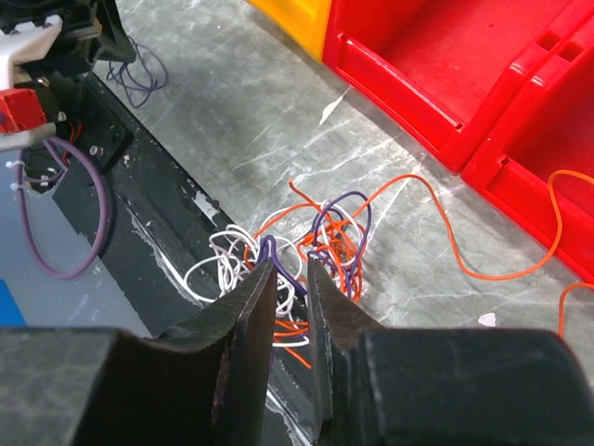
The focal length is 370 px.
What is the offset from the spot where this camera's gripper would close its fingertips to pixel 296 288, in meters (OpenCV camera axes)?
(-0.001, 0.030, 0.112)

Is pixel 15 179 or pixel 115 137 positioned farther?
pixel 15 179

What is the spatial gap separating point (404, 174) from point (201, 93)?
0.200 meters

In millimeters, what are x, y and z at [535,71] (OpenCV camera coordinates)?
(96, -62, 150)

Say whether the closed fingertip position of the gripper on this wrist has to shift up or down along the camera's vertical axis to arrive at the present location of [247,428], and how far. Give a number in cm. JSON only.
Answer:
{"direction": "down", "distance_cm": 3.9}

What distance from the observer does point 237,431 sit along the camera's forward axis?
85 millimetres

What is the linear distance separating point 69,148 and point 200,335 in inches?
14.80

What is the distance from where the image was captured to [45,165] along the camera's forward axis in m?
0.402

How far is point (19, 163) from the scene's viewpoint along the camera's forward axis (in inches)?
16.46

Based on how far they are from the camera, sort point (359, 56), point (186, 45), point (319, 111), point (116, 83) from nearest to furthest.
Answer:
point (359, 56) < point (319, 111) < point (186, 45) < point (116, 83)

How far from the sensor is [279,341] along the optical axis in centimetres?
26.1

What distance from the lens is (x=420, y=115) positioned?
20.6 cm

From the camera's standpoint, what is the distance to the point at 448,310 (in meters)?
0.222

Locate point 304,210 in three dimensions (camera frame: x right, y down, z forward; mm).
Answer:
(0, -8, 271)

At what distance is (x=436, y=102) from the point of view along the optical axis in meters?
0.199

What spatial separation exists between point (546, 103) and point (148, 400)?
180 millimetres

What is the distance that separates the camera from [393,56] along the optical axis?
0.842ft

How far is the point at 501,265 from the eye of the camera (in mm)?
214

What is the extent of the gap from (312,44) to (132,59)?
18.0 centimetres

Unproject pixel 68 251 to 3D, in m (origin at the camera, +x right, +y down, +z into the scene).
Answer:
(-0.240, 0.030, 0.366)

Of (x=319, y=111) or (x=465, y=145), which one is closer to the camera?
(x=465, y=145)

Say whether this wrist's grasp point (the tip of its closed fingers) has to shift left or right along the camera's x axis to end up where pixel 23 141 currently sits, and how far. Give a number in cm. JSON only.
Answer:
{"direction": "left", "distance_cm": 14.5}

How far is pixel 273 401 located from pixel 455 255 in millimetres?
159

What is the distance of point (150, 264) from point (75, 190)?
13.5cm

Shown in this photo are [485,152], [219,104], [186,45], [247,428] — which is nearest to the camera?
[247,428]

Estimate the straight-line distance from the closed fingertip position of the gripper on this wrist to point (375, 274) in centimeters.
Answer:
10.8
